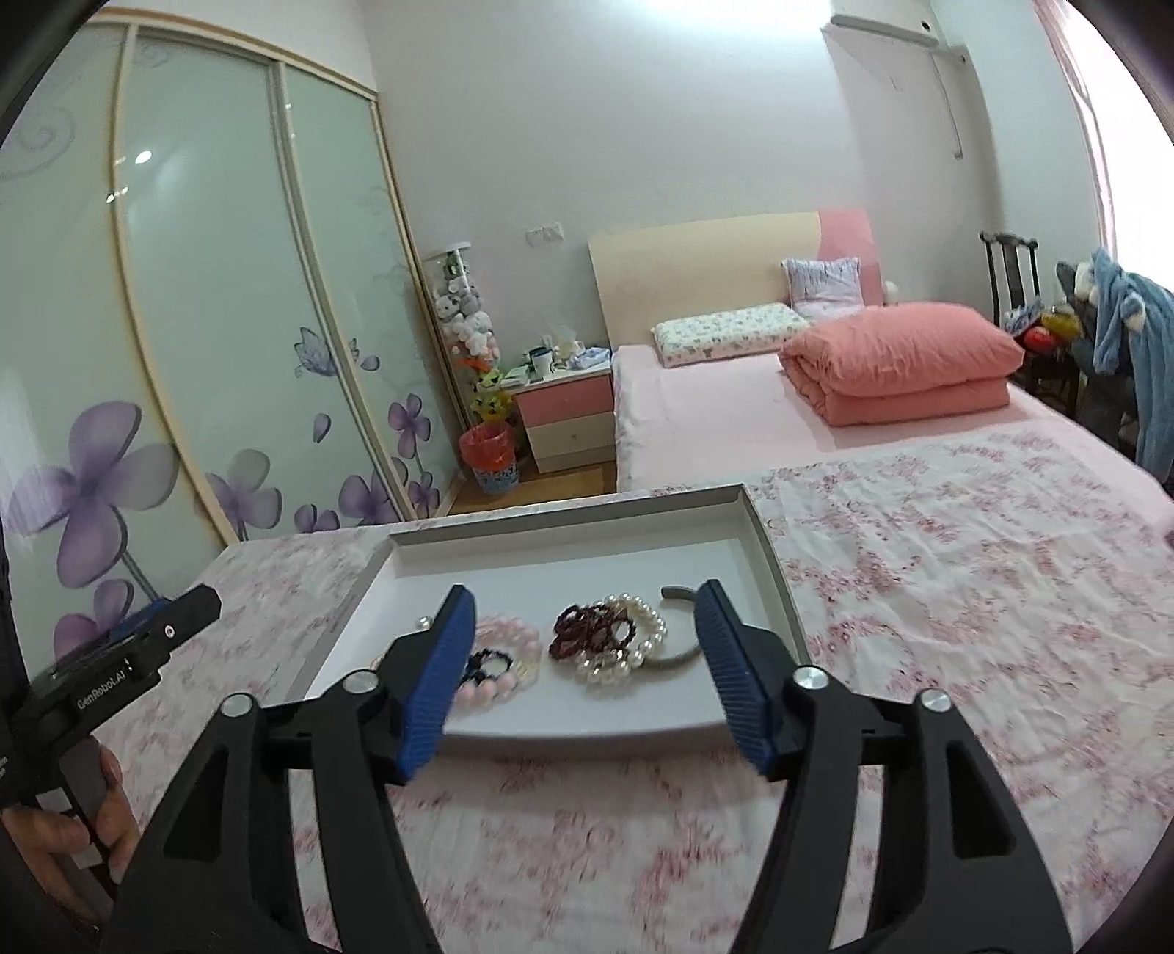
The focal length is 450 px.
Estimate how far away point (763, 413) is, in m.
1.239
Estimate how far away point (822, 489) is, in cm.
36.9
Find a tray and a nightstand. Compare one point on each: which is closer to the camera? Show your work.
Tray: at (523, 564), depth ≈ 37.4 cm
Nightstand: at (569, 419), depth ≈ 205.5 cm
Comparison: 37.4 < 205.5
Answer: tray
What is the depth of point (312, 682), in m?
0.260
